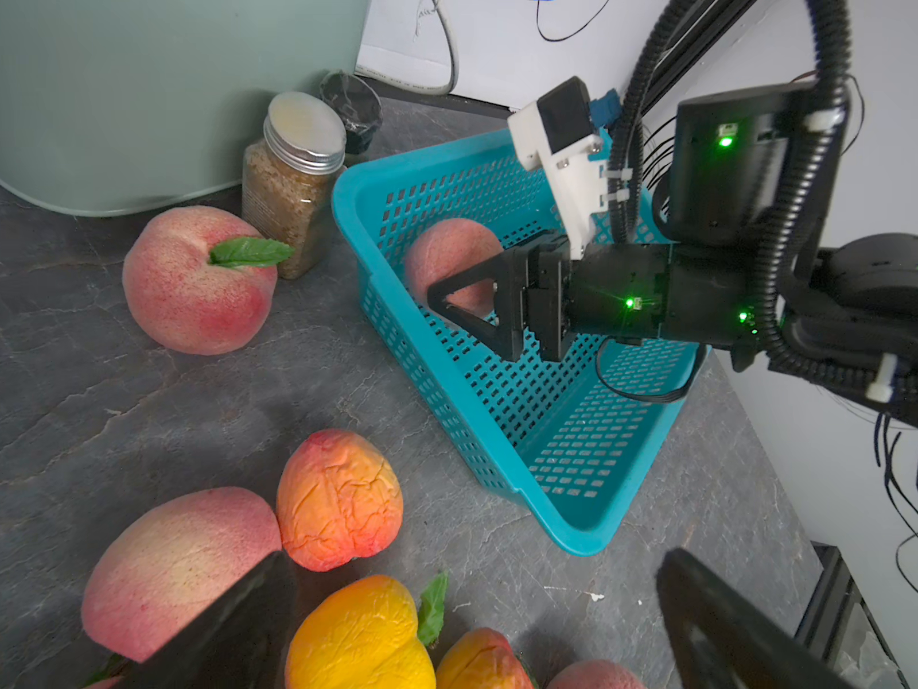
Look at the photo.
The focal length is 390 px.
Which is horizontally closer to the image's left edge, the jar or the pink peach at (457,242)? The jar
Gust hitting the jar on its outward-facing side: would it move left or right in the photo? Right
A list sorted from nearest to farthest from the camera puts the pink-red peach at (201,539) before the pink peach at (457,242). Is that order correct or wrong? Correct
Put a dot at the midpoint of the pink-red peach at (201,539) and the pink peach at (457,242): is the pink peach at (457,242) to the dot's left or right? Right
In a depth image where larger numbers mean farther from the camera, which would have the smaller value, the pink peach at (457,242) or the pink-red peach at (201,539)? The pink-red peach
